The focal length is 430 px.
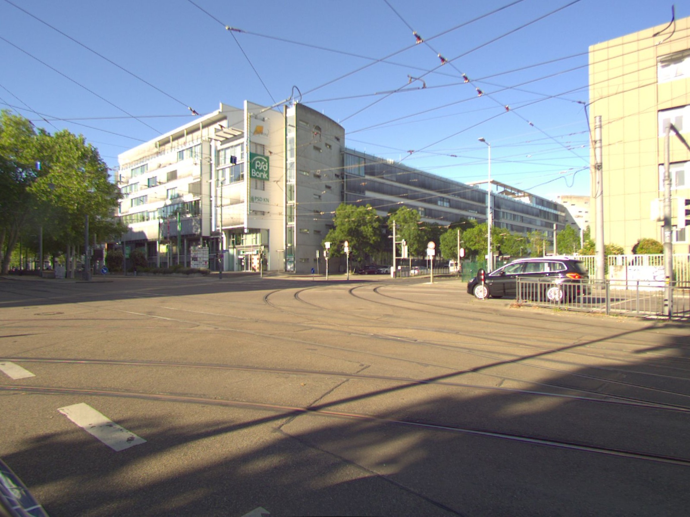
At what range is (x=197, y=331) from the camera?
10.6 m

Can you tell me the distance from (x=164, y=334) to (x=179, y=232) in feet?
191

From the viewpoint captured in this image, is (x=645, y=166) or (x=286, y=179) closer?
(x=645, y=166)

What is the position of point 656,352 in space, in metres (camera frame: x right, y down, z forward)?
(5.35, 1.57, 7.50)

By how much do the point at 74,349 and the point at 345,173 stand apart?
67.8 metres

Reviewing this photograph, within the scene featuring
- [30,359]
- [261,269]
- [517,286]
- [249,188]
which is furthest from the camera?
[261,269]

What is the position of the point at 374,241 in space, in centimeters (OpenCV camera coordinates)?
(446, -258, 6662)

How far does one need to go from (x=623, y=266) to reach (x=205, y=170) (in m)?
65.5

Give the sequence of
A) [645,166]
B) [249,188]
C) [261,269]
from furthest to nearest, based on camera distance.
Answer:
[261,269]
[249,188]
[645,166]

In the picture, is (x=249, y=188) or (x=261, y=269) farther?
(x=261, y=269)

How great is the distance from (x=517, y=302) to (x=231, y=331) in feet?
32.2

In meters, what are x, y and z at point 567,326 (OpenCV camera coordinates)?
(5.46, 1.61, 10.64)

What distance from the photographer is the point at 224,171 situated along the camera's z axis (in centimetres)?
6805

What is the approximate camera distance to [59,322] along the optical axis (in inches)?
514

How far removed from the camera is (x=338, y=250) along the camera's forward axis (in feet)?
241

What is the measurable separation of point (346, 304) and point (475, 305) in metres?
4.94

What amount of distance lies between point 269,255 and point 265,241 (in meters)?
2.28

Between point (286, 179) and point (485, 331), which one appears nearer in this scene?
point (485, 331)

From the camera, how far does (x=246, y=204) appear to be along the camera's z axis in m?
63.1

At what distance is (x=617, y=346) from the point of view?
803 cm

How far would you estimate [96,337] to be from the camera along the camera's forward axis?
9749 millimetres

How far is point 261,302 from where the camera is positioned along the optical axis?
19.1m

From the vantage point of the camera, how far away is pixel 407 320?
484 inches
